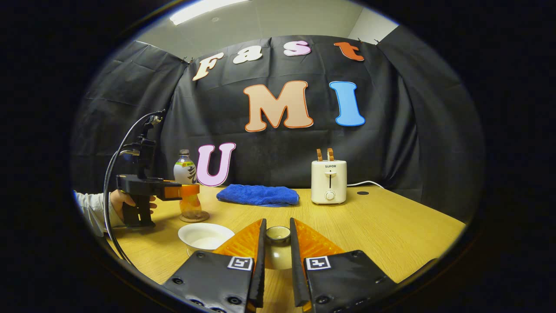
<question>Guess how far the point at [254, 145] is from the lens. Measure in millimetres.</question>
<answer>approx. 812 millimetres</answer>
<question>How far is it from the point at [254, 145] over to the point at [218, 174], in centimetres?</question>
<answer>approx. 32.6 centimetres</answer>
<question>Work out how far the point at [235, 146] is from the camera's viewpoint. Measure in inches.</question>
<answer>approx. 33.1 inches</answer>
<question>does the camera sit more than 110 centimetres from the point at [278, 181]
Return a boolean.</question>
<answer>false</answer>
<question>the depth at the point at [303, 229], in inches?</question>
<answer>approx. 4.6 inches</answer>
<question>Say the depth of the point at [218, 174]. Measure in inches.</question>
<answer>approx. 33.3 inches</answer>
